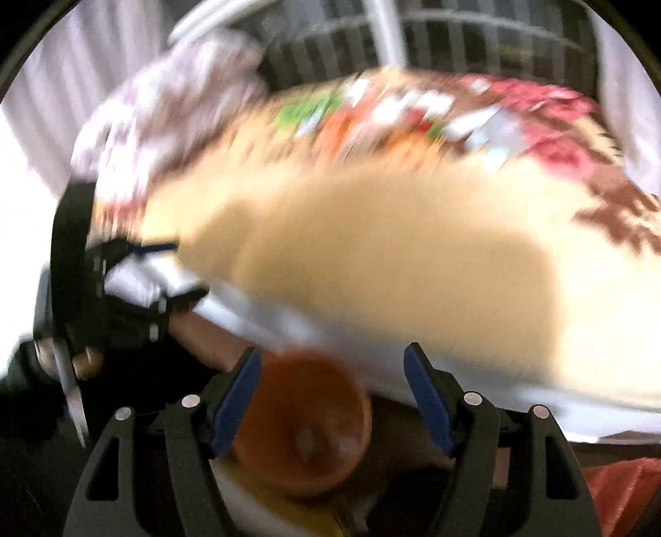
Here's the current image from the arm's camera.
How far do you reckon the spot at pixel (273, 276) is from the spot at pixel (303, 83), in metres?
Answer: I get 0.923m.
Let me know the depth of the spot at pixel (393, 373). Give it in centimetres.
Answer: About 39.2cm from the camera.
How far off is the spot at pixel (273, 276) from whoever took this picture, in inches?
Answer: 9.3in, roughly.
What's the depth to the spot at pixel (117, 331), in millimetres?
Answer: Depth: 147mm.
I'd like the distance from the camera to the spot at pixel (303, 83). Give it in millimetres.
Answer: I'd say 740mm.
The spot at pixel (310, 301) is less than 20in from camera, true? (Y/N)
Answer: Y
